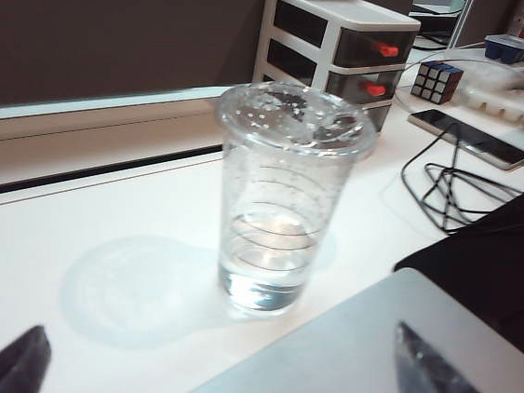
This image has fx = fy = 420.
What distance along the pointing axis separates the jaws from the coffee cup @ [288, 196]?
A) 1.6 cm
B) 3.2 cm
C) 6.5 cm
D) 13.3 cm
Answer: D
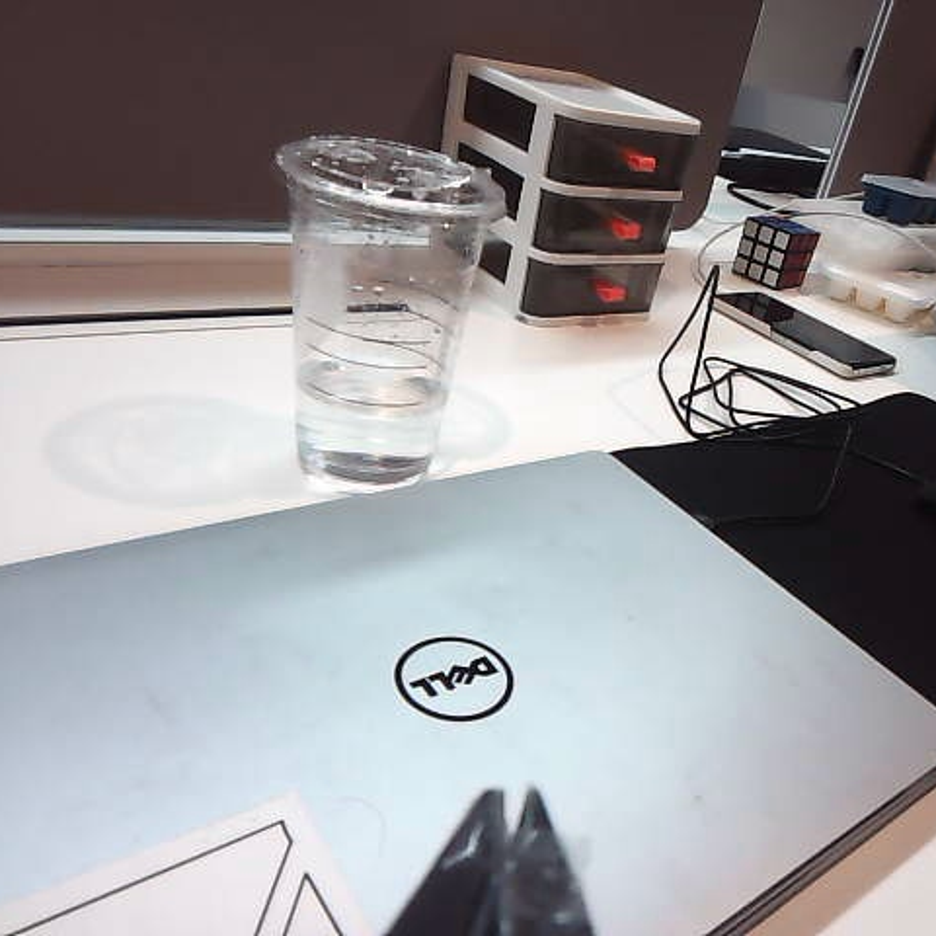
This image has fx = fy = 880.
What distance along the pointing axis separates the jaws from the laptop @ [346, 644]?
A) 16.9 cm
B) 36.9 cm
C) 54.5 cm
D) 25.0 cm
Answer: A
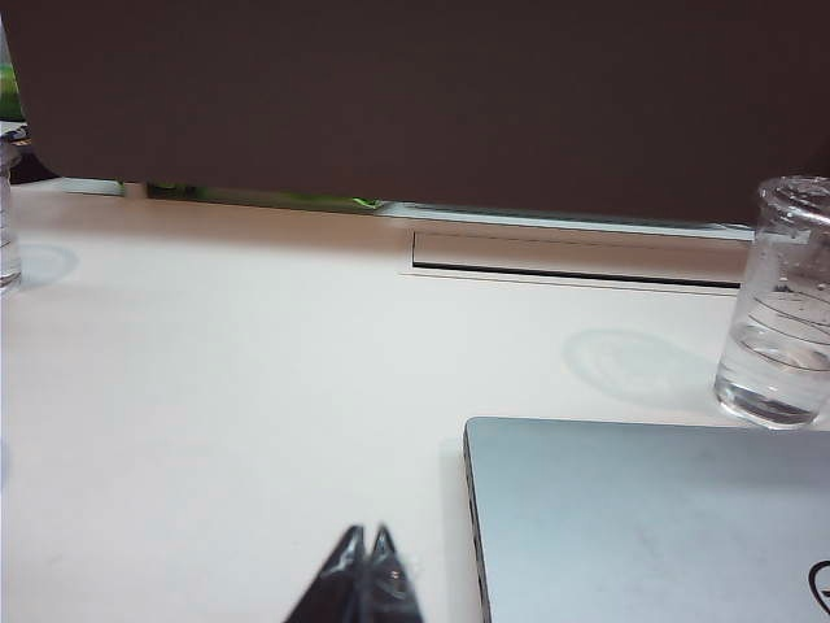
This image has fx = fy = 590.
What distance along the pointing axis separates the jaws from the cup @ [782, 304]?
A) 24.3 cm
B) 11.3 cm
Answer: A
